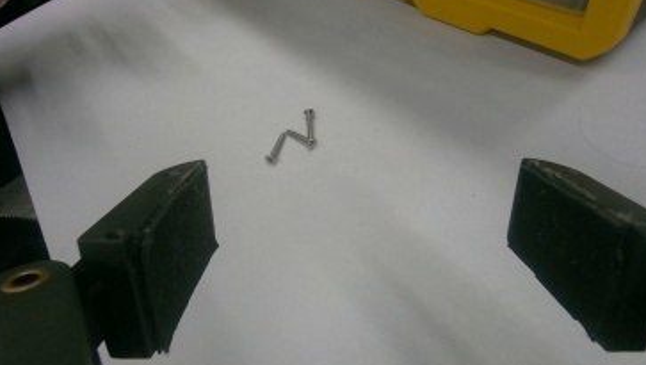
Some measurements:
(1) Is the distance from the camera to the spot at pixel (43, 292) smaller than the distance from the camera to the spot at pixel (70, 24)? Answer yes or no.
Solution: yes
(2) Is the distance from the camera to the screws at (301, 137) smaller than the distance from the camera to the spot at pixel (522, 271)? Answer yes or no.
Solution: no
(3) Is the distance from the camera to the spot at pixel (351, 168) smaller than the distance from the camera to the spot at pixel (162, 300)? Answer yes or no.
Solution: no
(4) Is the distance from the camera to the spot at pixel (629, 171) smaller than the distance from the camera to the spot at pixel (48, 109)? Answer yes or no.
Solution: yes
